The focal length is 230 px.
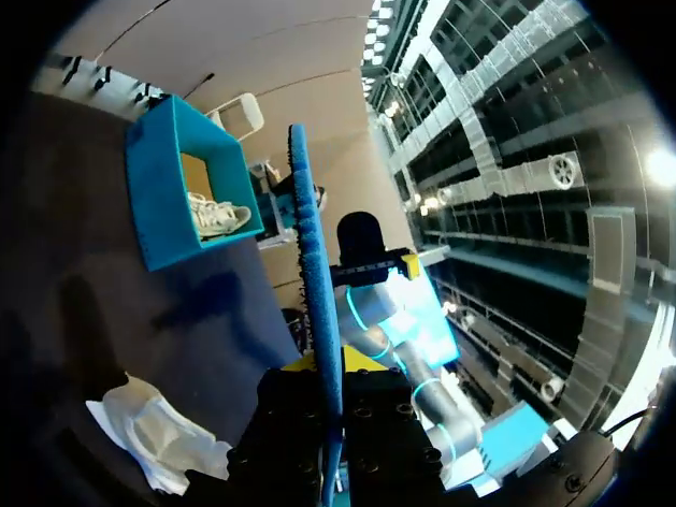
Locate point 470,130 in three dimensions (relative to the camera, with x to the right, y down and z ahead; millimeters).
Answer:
(2998, -2815, 3979)

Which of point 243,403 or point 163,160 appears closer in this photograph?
point 163,160

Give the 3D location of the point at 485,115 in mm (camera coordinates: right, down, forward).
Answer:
(3475, -3290, 3796)

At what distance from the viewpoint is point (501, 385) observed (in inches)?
180.35

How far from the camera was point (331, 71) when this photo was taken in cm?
173.7

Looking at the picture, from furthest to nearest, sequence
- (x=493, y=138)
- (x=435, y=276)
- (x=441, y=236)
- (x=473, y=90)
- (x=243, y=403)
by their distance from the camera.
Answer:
(x=435, y=276) > (x=441, y=236) > (x=493, y=138) > (x=473, y=90) > (x=243, y=403)

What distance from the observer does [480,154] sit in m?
4.006

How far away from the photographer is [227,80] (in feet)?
4.540

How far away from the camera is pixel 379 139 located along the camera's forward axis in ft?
22.923

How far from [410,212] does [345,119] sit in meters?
5.635

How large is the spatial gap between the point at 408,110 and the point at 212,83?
6.413 meters

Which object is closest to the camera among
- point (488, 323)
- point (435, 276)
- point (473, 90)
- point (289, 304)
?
point (289, 304)

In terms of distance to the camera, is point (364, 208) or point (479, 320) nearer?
point (364, 208)

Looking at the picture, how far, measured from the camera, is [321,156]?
97.66 inches

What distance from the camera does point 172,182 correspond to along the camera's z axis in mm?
275

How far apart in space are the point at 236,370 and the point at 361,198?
2.211 m

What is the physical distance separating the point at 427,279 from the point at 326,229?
115.5cm

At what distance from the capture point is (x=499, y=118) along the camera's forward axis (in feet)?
11.391

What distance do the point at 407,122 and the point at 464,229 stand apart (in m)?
3.822

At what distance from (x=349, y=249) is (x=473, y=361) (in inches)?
301.34

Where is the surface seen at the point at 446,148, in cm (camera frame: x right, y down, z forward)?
(307.5, -298.9, 544.8)

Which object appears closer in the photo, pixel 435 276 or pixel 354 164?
pixel 354 164

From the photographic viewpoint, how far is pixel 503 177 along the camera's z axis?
3666mm
